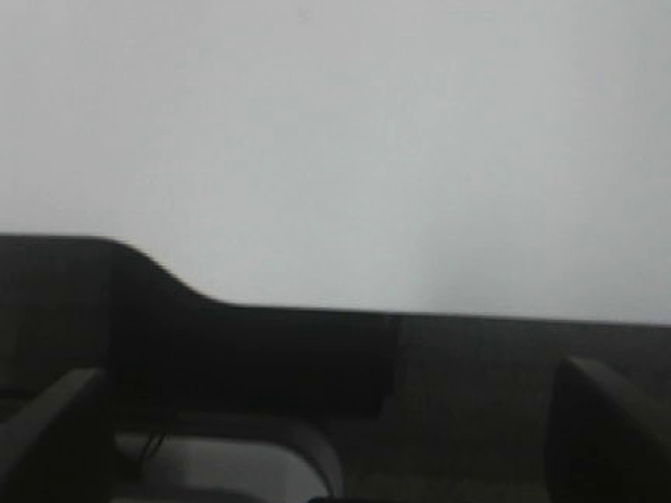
Is the spot at [445, 334] out past 0.6 m from the camera? Answer yes or no.
Answer: Yes
Camera distance of the spot at [328, 97]?
Answer: 0.306 m
How far away from the viewer does the spot at [317, 0] sit?
Answer: 0.306 m
